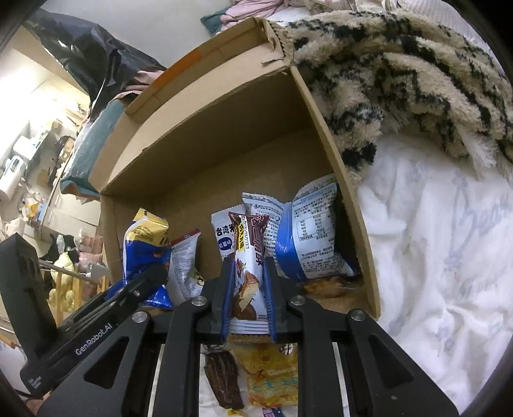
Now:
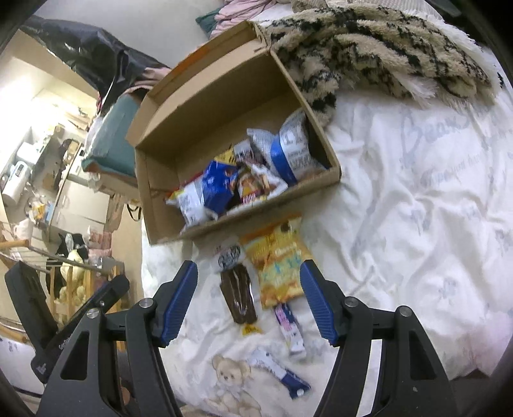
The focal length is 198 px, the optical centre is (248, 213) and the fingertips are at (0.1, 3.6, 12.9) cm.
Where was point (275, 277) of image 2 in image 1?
[265, 390]
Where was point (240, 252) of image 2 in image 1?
[227, 344]
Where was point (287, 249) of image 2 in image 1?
[283, 371]
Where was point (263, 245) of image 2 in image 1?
[253, 357]
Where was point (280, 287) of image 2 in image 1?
[270, 398]
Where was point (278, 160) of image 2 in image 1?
[286, 257]
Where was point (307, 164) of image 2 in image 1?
[328, 267]
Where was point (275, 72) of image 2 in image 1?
[294, 100]
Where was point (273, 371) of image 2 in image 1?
out of view
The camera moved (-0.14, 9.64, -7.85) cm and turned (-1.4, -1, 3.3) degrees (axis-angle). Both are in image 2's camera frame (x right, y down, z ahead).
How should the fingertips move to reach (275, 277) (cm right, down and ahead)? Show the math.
Same point in image 1: (265, 390)
Lens distortion: too large to triangulate
Estimated depth ≈ 21.9 cm
Right of the camera ≈ 3.1 cm
Down from the camera ≈ 7.4 cm
Offset = (right, down, depth) − fingertips = (3.1, 7.4, 21.9) − (0.1, 3.6, 12.9) = (3.0, 3.8, 9.0) cm
Between the fingers? no
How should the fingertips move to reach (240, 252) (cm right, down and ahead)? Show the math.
Same point in image 1: (227, 344)
Lens distortion: too large to triangulate
Estimated depth ≈ 29.3 cm
Right of the camera = (x − centre x) × depth / focal length = (240 − 248) × 29.3 / 198 = -1.2 cm
Down from the camera = (y − centre y) × depth / focal length = (252 − 213) × 29.3 / 198 = 5.8 cm
Offset = (right, down, depth) − fingertips = (-1.2, 5.8, 29.3) − (0.1, 3.6, 12.9) = (-1.3, 2.2, 16.4) cm
Between the fingers? no
